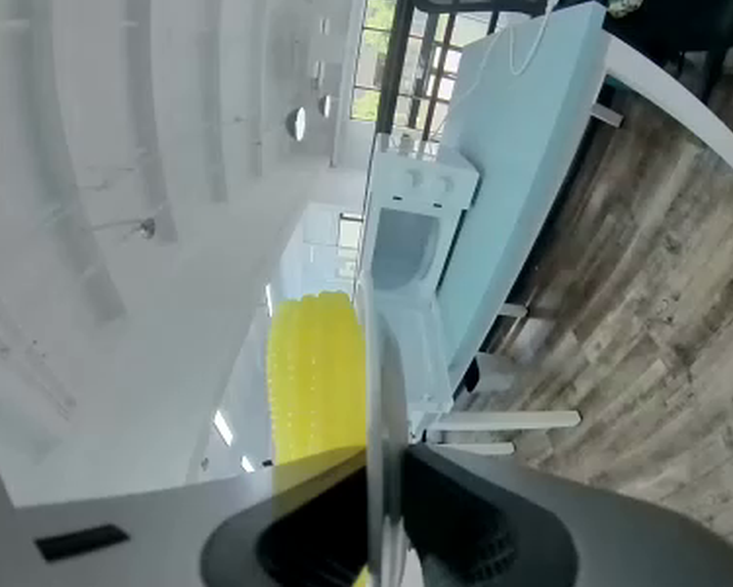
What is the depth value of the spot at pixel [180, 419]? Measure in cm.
231.0 cm
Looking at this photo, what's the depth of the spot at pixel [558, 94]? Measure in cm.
36.1 cm
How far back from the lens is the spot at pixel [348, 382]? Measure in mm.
107 mm
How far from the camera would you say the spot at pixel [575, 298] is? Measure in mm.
1192 mm
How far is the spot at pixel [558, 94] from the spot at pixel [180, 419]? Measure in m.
3.104 m
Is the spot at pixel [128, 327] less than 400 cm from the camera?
Yes
